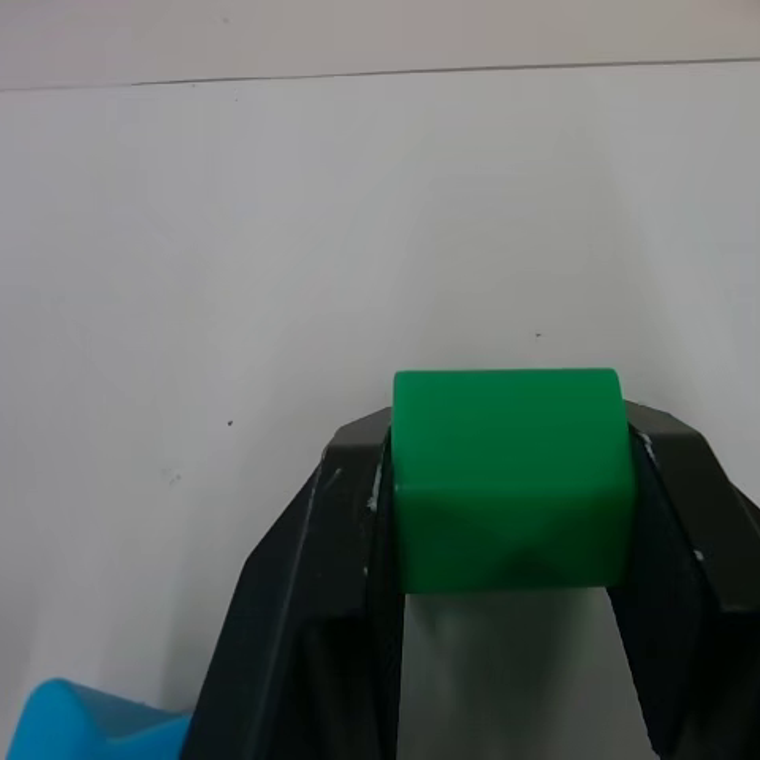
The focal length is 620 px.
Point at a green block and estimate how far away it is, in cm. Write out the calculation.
Pixel: (515, 482)
Edges: (394, 483), (632, 474)
Size in pixels = sqrt((632 - 394)^2 + (483 - 474)^2) = 238 px
Physical size ≈ 2.8 cm
Depth = focal length * physical size / size in pixels = 620 * 2.8 / 238 = 7.3 cm
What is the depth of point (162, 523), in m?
0.107
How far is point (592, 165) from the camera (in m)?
0.148
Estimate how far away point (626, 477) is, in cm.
7.2
